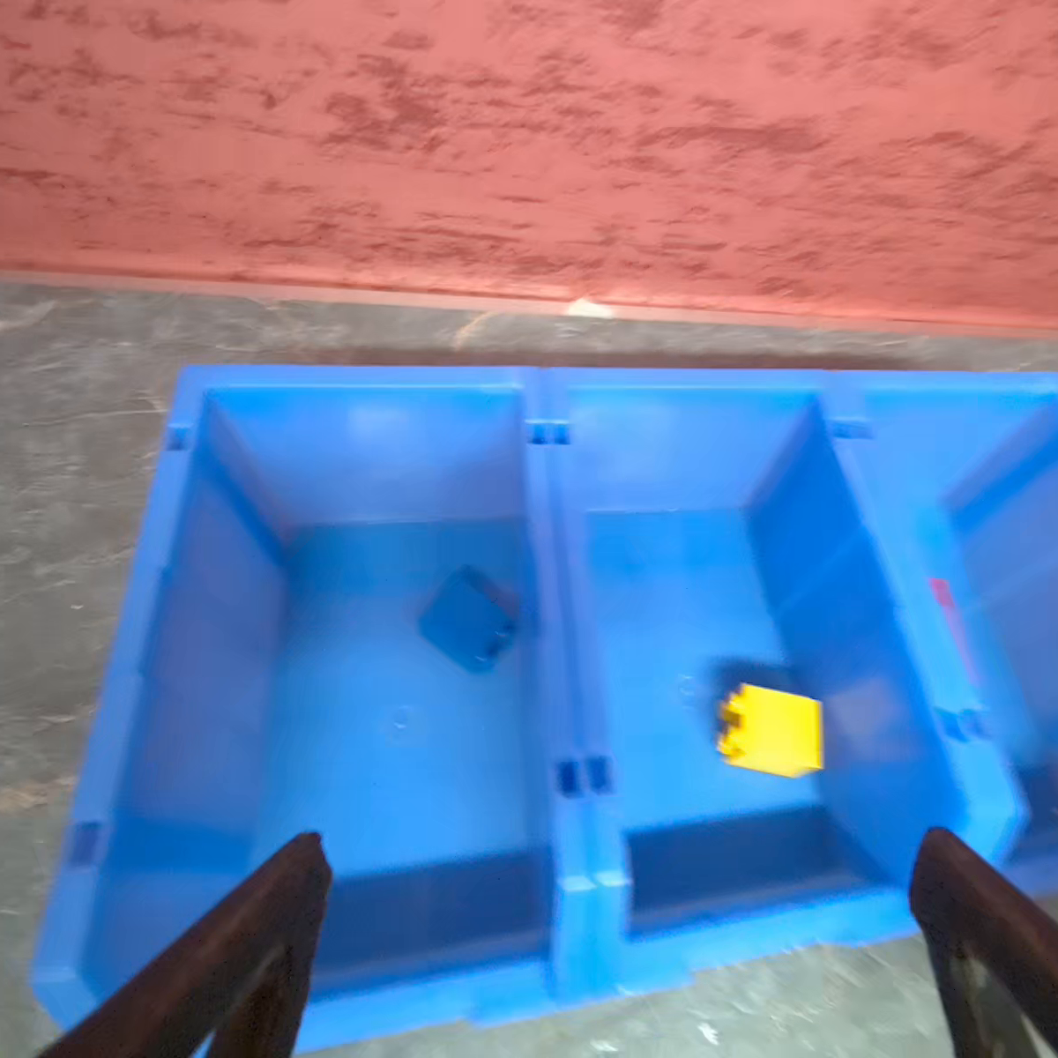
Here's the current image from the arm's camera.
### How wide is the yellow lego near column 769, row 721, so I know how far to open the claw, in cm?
approx. 5.1 centimetres

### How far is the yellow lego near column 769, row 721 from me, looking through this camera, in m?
approx. 0.301 metres

